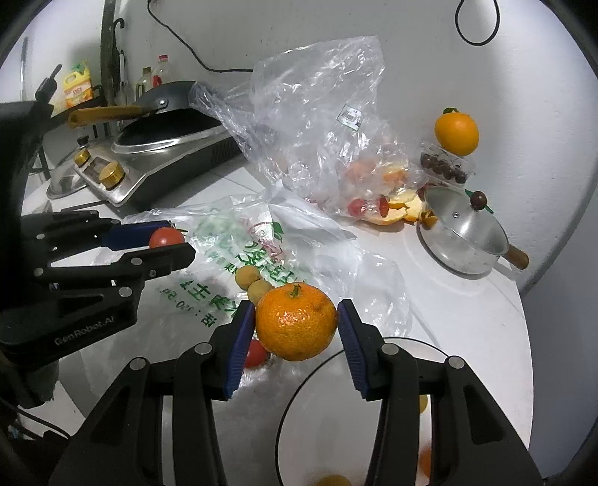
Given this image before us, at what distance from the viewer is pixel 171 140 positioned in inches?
12.25

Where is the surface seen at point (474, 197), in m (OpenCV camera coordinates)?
(0.261, -0.068, 0.256)

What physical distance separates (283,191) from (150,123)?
0.341m

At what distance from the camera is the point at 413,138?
458 mm

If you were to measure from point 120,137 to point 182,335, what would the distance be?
17.20 inches

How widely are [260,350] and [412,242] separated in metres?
0.272

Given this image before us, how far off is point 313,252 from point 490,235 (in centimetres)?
29.3

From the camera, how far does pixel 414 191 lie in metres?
0.379

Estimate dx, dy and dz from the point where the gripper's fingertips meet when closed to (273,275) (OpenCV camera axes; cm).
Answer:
(-2.5, -0.2, 12.1)

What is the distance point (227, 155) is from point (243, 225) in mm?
237

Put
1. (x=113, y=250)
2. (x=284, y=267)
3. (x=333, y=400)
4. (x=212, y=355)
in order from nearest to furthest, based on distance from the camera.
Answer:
(x=212, y=355), (x=113, y=250), (x=333, y=400), (x=284, y=267)

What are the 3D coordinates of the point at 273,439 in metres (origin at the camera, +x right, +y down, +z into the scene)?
(-0.017, 0.151, 0.130)

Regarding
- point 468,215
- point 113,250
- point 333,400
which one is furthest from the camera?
point 468,215

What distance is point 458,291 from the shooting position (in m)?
0.256

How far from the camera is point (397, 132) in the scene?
46.6 cm

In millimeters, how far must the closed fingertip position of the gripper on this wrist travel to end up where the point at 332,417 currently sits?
103

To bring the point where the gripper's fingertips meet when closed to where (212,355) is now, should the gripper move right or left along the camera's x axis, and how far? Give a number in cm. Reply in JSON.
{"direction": "left", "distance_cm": 3.1}

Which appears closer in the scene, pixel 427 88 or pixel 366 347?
pixel 366 347

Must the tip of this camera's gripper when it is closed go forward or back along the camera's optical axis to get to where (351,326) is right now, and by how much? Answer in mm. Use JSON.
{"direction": "back", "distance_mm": 37}

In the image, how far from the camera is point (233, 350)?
3.01 inches

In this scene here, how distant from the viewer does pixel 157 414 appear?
49mm

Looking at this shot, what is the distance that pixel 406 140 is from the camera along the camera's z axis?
1.526ft

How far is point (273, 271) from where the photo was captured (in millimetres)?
254

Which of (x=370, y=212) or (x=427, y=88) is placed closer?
(x=370, y=212)

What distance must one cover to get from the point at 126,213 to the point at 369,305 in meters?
0.381

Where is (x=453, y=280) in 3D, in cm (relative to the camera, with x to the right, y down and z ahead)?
(22.5, 5.1, 27.0)

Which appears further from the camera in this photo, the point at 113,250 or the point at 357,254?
the point at 357,254
